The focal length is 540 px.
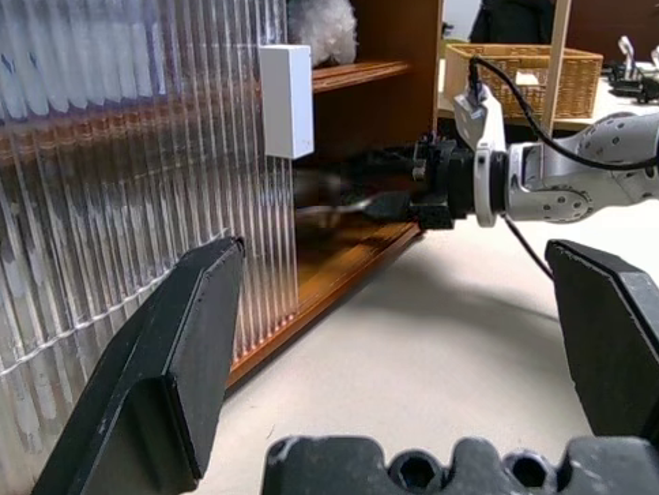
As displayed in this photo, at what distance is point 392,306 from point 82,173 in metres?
0.238

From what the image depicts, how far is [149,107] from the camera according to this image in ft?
0.777

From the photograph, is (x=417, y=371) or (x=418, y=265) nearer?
(x=417, y=371)

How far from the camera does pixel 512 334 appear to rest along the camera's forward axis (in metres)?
0.349

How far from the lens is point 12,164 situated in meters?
0.194

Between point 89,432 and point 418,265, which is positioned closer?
point 89,432

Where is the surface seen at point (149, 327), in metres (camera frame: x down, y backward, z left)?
(0.011, -0.077, 0.025)

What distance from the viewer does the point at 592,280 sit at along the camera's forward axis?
8.8 centimetres

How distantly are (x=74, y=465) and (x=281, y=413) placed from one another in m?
0.235

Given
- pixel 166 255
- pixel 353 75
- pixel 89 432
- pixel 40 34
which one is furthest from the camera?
pixel 353 75

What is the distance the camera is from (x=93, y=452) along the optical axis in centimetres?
6.4

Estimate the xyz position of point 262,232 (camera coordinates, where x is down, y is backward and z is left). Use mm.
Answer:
(-9, -319, 40)

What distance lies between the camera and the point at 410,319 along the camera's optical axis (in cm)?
37.5

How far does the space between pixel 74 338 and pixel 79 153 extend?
0.077 metres

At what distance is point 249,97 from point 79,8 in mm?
100

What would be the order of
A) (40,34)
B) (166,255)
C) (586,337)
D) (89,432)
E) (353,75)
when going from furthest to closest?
1. (353,75)
2. (166,255)
3. (40,34)
4. (586,337)
5. (89,432)

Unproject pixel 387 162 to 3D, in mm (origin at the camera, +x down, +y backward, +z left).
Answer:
(-69, -430, -47)

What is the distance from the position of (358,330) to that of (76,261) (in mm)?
194

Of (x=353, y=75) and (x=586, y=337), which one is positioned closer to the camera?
(x=586, y=337)

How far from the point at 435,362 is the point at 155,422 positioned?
0.274 meters

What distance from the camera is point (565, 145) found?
1.188ft

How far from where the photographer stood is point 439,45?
0.447 m

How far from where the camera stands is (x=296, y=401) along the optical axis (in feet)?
0.979
